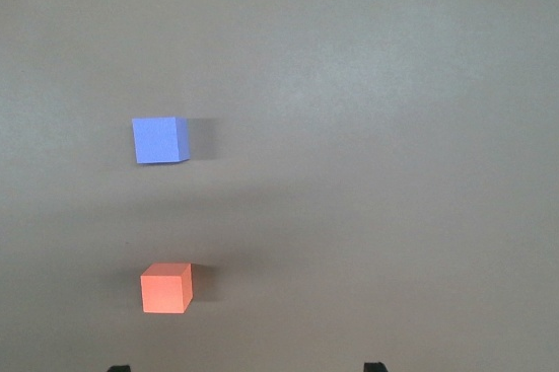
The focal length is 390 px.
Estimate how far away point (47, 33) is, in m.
0.56
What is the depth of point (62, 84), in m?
0.58
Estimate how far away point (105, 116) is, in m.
0.59
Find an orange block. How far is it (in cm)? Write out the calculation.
Pixel: (166, 289)
Opposite edges: (142, 288), (191, 288)
Size in pixels = 191 − 142 = 49 px
Real size ≈ 7.3 cm
Depth = focal length × real size ÷ size in pixels = 390 × 7.3 ÷ 49 = 58.1 cm
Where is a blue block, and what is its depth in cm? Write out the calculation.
Pixel: (160, 137)
Opposite edges: (160, 118), (161, 162)
Size in pixels = √((161 − 160)² + (162 − 118)²) = 44 px
Real size ≈ 5.9 cm
Depth = focal length × real size ÷ size in pixels = 390 × 5.9 ÷ 44 = 52.3 cm
